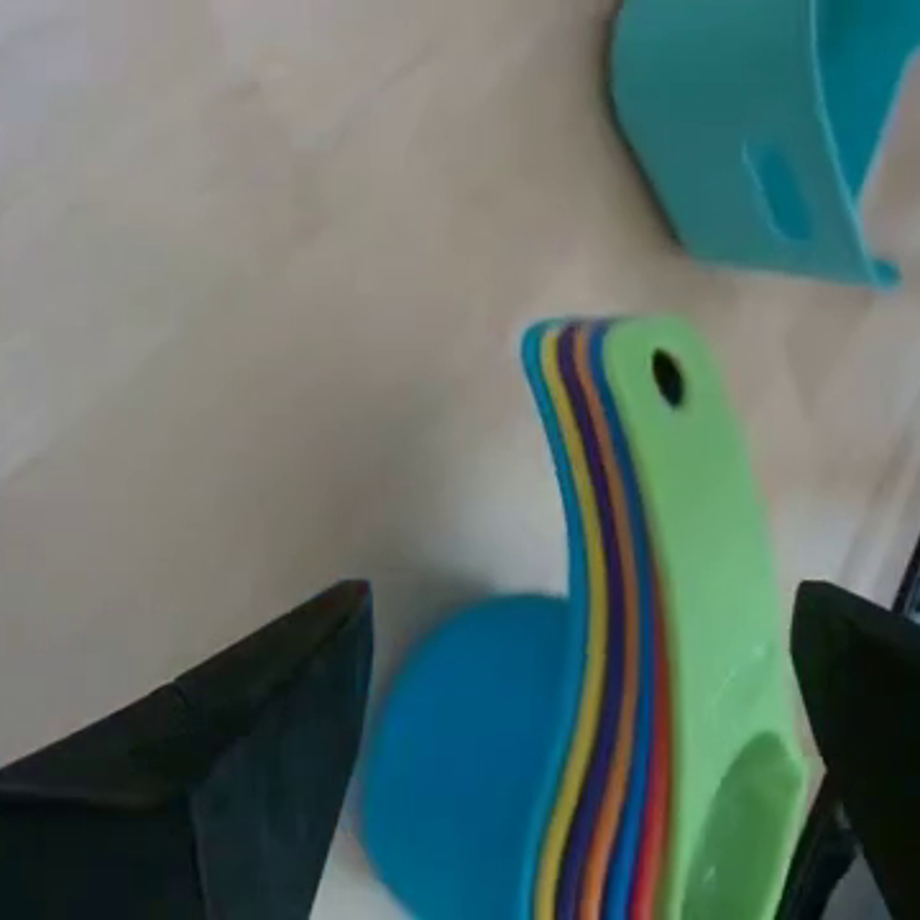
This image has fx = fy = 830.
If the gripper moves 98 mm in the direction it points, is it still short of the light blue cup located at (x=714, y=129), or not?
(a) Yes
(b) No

a

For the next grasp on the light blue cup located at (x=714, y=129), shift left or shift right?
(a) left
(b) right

b

